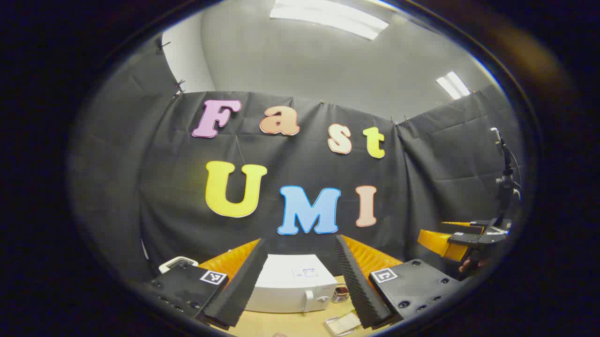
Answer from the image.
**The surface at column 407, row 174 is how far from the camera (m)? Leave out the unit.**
0.976

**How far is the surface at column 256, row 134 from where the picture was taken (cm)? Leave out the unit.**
86.1

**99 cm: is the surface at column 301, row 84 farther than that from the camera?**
Yes.

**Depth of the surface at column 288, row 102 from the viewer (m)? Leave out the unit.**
1.006

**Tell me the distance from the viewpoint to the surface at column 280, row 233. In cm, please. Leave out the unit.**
73.6

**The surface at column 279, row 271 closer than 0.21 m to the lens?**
No.

